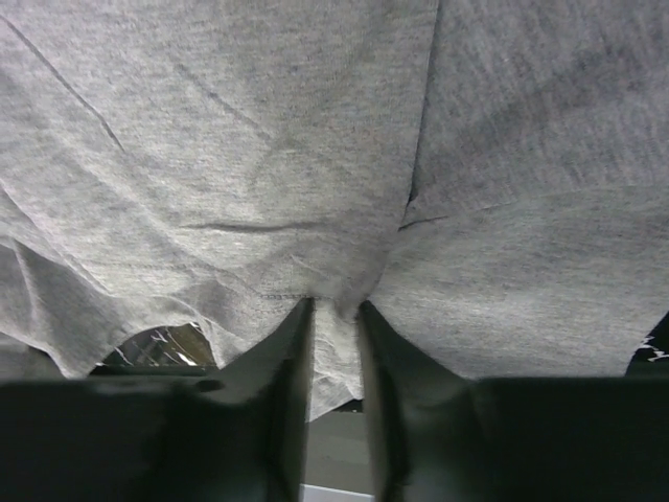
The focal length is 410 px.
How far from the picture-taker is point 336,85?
4.20 inches

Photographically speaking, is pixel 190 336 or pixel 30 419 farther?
pixel 190 336

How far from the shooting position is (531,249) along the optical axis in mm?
122

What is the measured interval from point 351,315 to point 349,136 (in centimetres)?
7.3

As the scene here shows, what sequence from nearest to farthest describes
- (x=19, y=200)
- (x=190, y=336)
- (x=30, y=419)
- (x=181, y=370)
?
(x=30, y=419) < (x=19, y=200) < (x=190, y=336) < (x=181, y=370)

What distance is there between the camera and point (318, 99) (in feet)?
0.363

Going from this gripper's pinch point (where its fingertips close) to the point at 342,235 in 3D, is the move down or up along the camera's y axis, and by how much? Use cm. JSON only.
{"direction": "up", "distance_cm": 2.6}

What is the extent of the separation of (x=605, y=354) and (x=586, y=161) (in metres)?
0.077

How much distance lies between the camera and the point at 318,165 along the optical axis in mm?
125

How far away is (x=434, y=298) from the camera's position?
15.0cm

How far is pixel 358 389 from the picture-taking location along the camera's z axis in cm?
21.5

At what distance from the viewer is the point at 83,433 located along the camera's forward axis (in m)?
0.032

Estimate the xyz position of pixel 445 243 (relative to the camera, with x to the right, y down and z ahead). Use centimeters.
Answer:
(3.4, -0.4, 12.9)

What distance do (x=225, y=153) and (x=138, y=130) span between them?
0.106ft

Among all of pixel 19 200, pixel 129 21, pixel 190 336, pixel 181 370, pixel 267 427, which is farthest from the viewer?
pixel 181 370

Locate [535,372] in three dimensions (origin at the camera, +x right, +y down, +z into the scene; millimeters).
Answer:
(75, 45, 154)

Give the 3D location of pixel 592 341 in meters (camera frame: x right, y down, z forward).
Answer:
(0.087, 0.030, 0.140)

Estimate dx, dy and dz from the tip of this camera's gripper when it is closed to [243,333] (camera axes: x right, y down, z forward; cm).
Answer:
(-3.8, 1.3, 2.1)

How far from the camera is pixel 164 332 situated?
23.5 centimetres

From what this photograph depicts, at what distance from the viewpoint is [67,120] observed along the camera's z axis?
0.143m

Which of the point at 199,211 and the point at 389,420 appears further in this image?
the point at 199,211

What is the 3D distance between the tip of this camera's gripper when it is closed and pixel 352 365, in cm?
4.7

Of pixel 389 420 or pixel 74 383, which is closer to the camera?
pixel 74 383

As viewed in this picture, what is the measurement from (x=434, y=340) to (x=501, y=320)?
0.098 ft

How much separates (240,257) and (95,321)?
11.1cm

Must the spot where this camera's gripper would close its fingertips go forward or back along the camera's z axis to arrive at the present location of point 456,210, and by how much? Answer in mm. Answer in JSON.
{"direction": "back", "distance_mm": 29}

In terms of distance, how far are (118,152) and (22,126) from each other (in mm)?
37
